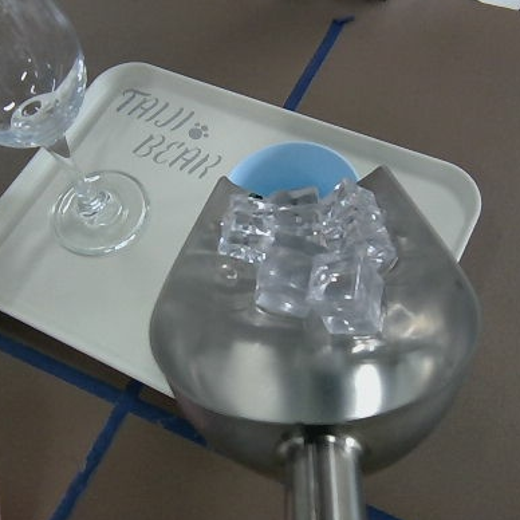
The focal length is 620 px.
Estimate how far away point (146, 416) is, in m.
0.37
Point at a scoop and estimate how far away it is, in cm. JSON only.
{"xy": [310, 406], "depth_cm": 15.2}
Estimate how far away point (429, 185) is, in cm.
42.5
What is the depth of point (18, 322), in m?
0.41
